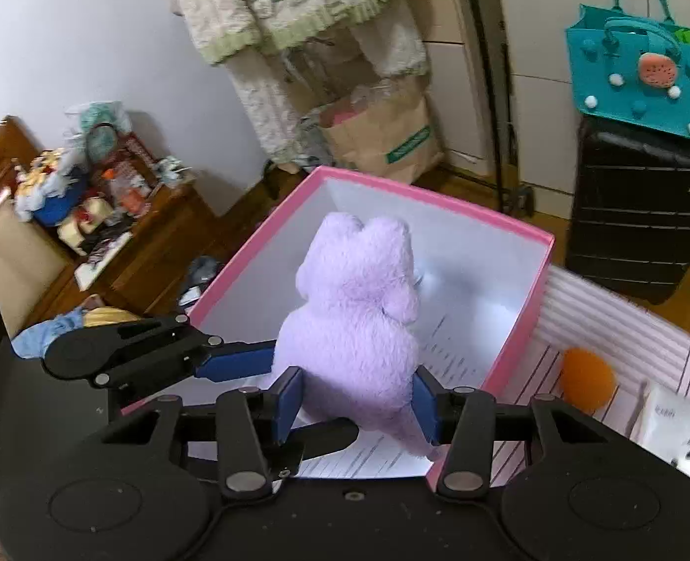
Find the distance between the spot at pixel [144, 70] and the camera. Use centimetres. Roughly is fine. About 101 centimetres.
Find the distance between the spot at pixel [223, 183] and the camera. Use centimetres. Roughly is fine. About 147 centimetres.
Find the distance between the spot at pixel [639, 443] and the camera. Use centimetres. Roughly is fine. About 17 centimetres.
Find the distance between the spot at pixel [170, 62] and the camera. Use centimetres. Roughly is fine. About 107 centimetres.
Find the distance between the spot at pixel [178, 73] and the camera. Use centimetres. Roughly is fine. About 111 centimetres.
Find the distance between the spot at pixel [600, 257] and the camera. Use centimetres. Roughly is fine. About 78 centimetres.
